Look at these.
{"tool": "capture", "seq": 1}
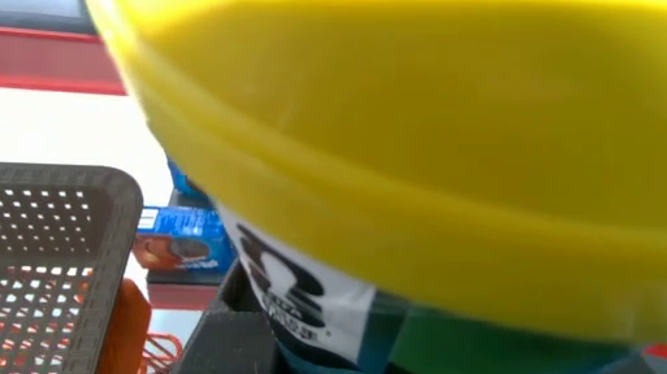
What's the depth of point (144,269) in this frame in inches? 24.9 inches
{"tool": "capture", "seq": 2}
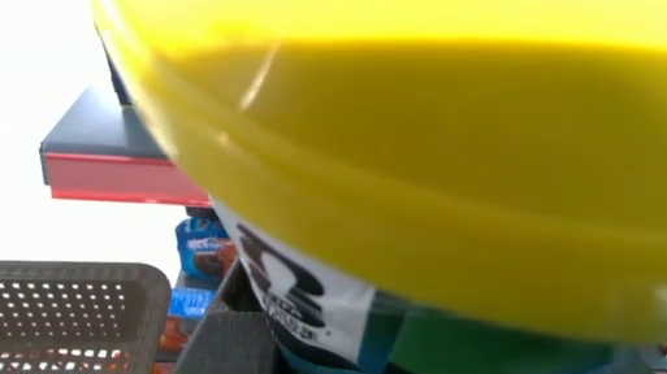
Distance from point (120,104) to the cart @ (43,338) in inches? 8.9 inches
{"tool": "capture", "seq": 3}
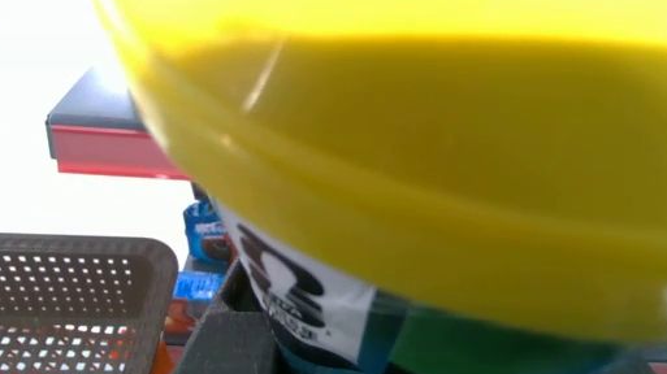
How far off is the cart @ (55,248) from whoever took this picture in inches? 13.8 inches
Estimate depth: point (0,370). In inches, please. 13.6 inches
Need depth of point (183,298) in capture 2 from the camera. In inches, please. 25.4 inches
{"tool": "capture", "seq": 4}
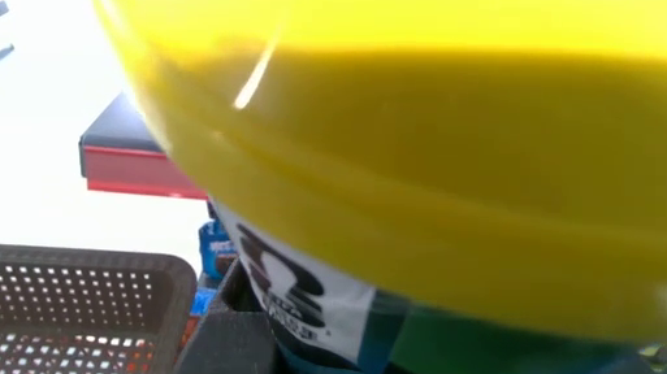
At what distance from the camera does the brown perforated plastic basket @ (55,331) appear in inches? 15.4 inches
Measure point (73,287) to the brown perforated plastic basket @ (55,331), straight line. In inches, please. 2.2 inches
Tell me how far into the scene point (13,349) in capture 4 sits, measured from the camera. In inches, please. 14.9 inches
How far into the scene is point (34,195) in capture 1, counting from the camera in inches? 11.8 inches
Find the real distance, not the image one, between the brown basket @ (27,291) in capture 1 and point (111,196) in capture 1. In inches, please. 4.2 inches
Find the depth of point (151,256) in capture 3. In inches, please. 13.8 inches
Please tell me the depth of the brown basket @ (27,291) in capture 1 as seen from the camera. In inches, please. 12.7 inches
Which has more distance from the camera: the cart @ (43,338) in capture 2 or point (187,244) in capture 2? point (187,244) in capture 2
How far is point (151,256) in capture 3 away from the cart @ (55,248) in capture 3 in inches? 3.0 inches
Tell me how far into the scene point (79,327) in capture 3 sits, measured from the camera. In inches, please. 14.9 inches
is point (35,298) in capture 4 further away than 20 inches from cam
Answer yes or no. no
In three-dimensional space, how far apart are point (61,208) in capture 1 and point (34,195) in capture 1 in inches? 0.7 inches
